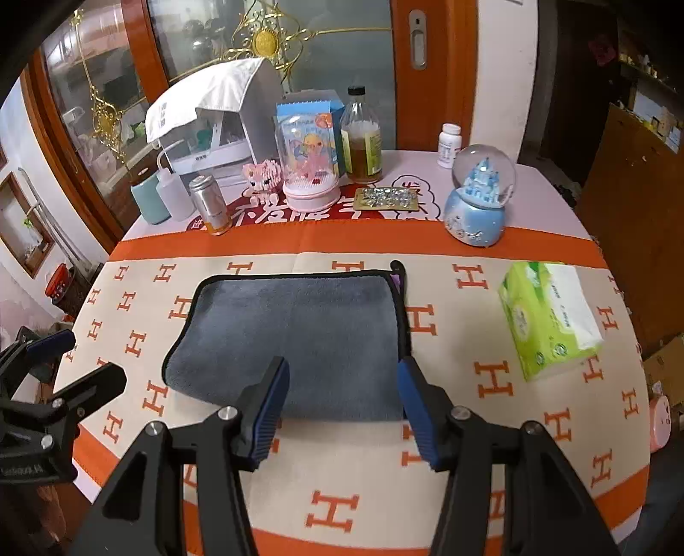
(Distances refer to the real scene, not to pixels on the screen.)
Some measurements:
[request] How far would I have to move to get from the spot at x=302, y=103 to the spot at x=363, y=111 in a straight line?
[reply] 124 millimeters
[request] I need to know which is nearer the camera, the spot at x=341, y=301 or the spot at x=445, y=108.
[reply] the spot at x=341, y=301
[request] What is the distance between the camera and the spot at x=245, y=332?
[reply] 312 millimeters
[request] The spot at x=363, y=111 — depth?
[reply] 379 millimeters
